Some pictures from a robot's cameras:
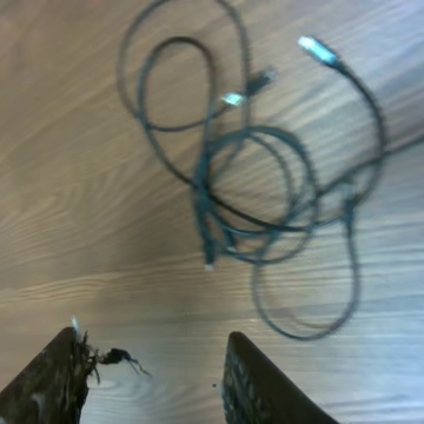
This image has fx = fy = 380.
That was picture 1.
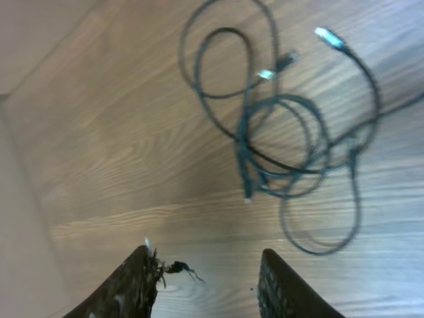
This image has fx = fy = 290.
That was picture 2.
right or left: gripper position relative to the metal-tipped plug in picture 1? left
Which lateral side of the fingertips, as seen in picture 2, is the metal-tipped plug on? right
